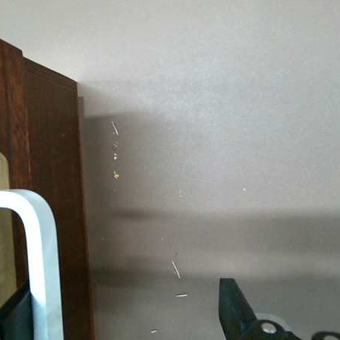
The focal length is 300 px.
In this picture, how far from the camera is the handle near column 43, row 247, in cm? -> 12.6 centimetres.
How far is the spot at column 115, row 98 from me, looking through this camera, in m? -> 0.273 metres.
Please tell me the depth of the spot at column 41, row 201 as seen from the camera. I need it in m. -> 0.132 metres.
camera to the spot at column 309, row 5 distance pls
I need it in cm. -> 23.2 centimetres.
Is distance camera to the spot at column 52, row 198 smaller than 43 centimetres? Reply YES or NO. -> YES.
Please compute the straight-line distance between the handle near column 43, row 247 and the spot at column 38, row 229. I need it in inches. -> 0.3 inches.
